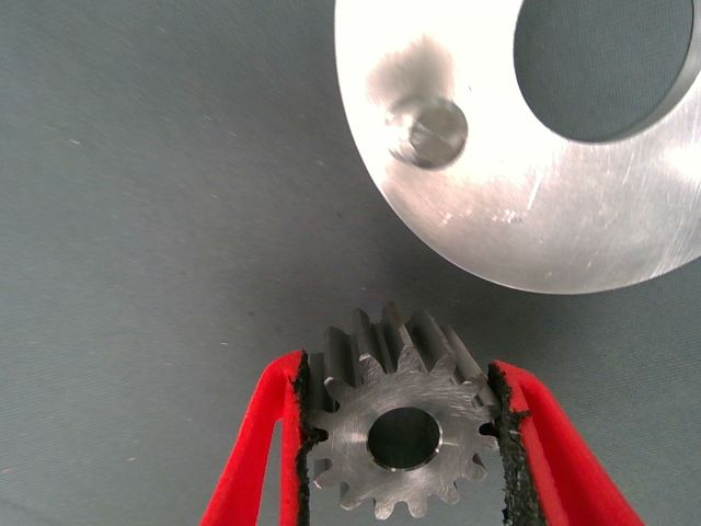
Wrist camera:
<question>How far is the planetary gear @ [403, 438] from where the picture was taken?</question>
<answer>9.1 cm, roughly.</answer>
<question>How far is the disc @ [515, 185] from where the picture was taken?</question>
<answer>11.6 cm, roughly.</answer>
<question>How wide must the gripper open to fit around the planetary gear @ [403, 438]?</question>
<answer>Around 3.7 cm, I'd say.</answer>
